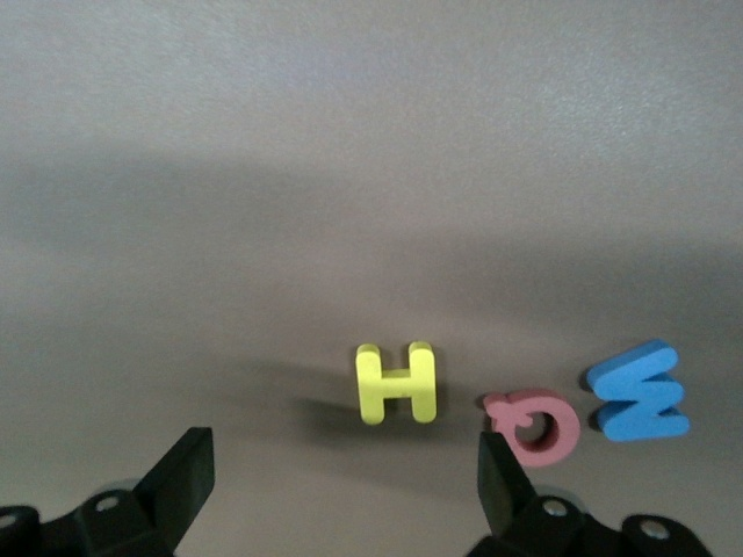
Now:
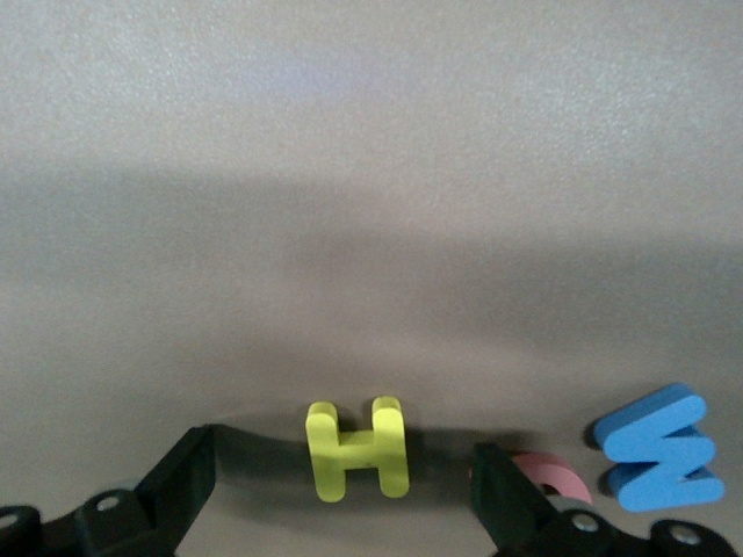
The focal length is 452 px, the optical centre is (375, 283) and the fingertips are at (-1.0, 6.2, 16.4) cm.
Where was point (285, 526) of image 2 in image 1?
[331, 449]
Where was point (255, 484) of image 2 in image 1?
[308, 409]
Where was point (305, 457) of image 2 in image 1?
[352, 388]
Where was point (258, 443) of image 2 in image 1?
[314, 375]
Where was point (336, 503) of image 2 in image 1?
[376, 425]
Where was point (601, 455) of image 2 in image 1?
[592, 395]
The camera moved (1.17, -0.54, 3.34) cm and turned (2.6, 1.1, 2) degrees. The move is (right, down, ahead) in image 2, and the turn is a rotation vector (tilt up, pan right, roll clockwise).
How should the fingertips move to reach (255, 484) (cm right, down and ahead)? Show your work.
In image 1: (308, 409)
Lens distortion: small
Corrected for the turn = (308, 409) rotated by (-2.6, -1.1, -2) degrees = (303, 434)
Shift in y = 434 - 484 = -50 px
Pixels from centre = 434 - 283 = 151 px
Depth = (focal length × move down - pixels from centre × move ahead) / shift = (452 × (-0.54) - 151 × 3.34) / (-50) = (-244.08 - 504.34) / (-50) = -748.42 / (-50) = 15.0 cm
Right of the camera = (x - centre x) × depth / focal length = (255 - 375) × 15.0 / 452 = -4.0 cm
Down from the camera = (y - centre y) × depth / focal length = (484 - 283) × 15.0 / 452 = 6.7 cm
Offset = (right, down, depth) - fingertips = (-4.0, 6.7, 15.0) - (-1.0, 6.2, 16.4) = (-3.0, 0.5, -1.4) cm
If I closed now, would that point be between the fingertips? maybe
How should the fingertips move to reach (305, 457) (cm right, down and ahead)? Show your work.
In image 1: (352, 388)
Lens distortion: small
Corrected for the turn = (352, 388) rotated by (-2.6, -1.1, -2) degrees = (347, 411)
Shift in y = 411 - 457 = -46 px
Pixels from centre = 411 - 283 = 128 px
Depth = (focal length × move down - pixels from centre × move ahead) / shift = (452 × (-0.54) - 128 × 3.34) / (-46) = (-244.08 - 427.52) / (-46) = -671.6 / (-46) = 14.6 cm
Right of the camera = (x - centre x) × depth / focal length = (305 - 375) × 14.6 / 452 = -2.3 cm
Down from the camera = (y - centre y) × depth / focal length = (457 - 283) × 14.6 / 452 = 5.6 cm
Offset = (right, down, depth) - fingertips = (-2.3, 5.6, 14.6) - (-1.0, 6.2, 16.4) = (-1.3, -0.6, -1.8) cm
If I closed now, would that point be between the fingertips? yes
